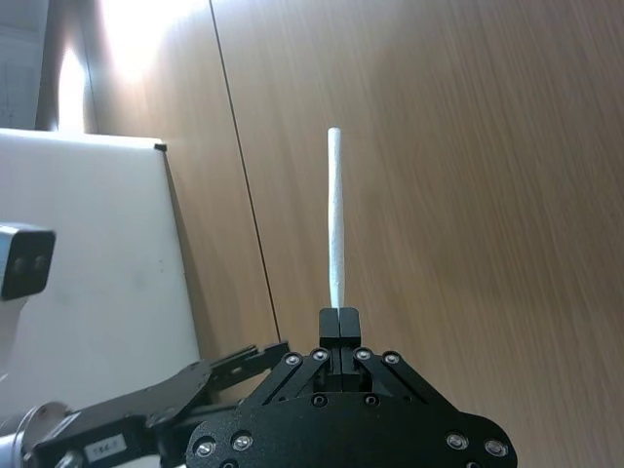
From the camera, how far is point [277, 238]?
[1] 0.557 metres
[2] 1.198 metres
[1] 0.557 metres
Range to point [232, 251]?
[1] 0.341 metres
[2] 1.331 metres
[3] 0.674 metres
[3] 0.674 metres
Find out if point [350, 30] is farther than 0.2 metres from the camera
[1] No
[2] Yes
[2] Yes
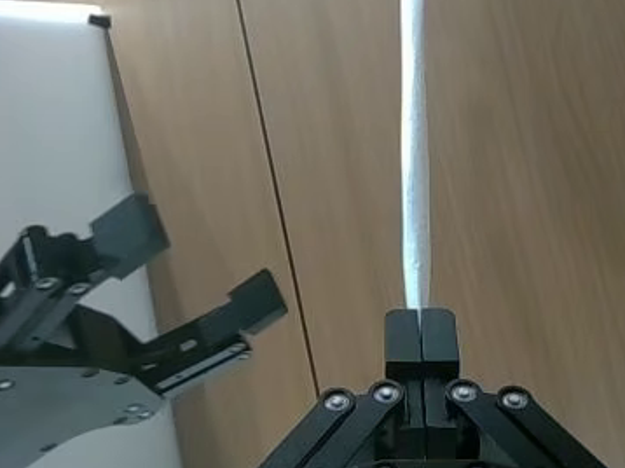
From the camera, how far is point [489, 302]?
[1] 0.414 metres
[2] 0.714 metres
[1] 0.414 metres
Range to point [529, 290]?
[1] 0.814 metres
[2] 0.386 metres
[2] 0.386 metres
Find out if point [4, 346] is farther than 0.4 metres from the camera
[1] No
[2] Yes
[1] No
